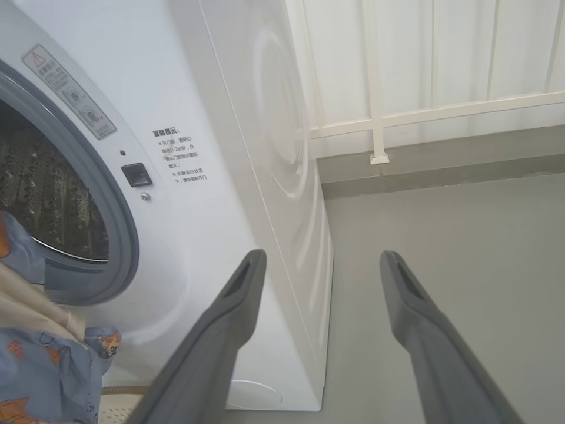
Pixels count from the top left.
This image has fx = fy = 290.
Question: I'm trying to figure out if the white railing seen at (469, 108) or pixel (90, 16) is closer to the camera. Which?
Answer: pixel (90, 16)

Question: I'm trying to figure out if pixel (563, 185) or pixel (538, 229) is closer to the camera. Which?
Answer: pixel (538, 229)

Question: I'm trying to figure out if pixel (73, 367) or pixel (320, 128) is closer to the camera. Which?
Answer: pixel (73, 367)

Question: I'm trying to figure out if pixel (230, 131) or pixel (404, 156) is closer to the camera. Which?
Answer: pixel (230, 131)

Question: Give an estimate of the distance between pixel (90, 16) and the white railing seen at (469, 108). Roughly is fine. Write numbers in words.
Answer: one thousand ninety-five millimetres

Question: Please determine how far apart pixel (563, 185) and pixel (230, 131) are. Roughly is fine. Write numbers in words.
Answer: one thousand forty-three millimetres

